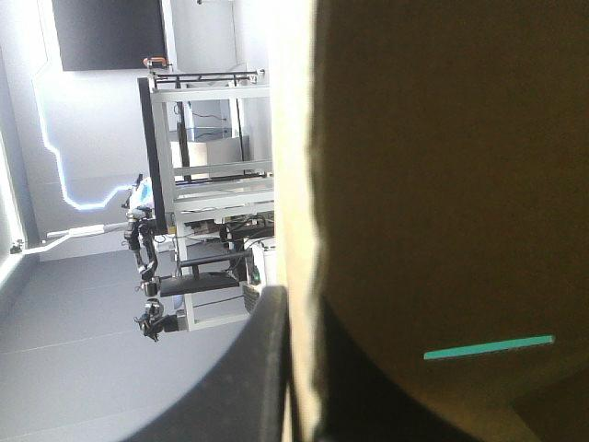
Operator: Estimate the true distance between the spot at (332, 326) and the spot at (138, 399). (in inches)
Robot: 128.1 in
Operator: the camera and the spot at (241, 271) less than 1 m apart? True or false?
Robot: false
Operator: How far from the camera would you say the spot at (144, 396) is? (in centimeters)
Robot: 295.6 cm
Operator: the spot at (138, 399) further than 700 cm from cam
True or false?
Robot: false
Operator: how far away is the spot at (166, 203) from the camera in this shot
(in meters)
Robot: 2.528 m
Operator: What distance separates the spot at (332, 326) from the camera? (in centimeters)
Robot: 9.3 cm
